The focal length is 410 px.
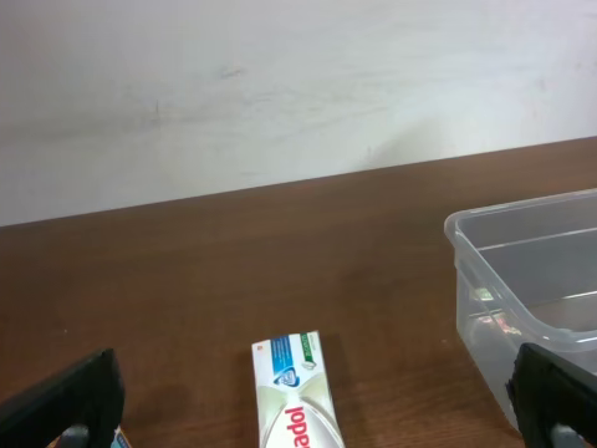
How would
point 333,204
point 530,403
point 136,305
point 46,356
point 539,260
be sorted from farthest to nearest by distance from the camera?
point 333,204 > point 136,305 > point 46,356 > point 539,260 > point 530,403

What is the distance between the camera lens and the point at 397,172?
1.976 ft

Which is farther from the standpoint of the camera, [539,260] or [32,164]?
[32,164]

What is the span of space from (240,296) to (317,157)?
0.925 ft

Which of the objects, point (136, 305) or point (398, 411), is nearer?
point (398, 411)

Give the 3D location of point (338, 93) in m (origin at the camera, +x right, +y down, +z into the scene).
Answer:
(0.057, -0.182, 0.564)

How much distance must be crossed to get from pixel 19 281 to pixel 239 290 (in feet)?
0.890

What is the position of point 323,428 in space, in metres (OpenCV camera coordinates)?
(0.015, 0.120, 0.234)

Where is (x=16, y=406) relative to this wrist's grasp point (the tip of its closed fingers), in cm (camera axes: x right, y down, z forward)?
(-5.1, -0.4, -2.6)

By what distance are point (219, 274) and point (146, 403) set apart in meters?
0.156

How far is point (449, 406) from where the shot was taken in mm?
265

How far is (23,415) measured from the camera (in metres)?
0.067

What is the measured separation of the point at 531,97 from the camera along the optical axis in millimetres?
586

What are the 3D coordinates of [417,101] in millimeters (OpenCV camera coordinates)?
(173, -178, 577)

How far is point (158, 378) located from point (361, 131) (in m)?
0.425

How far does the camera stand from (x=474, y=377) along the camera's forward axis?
28.0 cm

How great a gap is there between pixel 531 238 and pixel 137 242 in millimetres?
443

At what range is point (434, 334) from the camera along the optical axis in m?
0.321

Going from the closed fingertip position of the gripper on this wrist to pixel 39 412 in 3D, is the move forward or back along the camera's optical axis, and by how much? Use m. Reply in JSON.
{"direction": "back", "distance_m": 0.025}

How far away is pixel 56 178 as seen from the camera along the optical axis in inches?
23.18

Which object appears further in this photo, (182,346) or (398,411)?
(182,346)

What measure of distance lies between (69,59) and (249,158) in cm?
25.4

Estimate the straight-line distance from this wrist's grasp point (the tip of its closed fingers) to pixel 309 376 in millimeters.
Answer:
186

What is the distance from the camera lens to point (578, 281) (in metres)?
0.319

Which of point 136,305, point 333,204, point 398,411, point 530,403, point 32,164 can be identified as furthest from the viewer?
point 32,164

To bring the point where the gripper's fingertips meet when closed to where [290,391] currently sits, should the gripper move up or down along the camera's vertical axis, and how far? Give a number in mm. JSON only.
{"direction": "down", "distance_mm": 74}

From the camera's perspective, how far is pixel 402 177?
1.926 feet
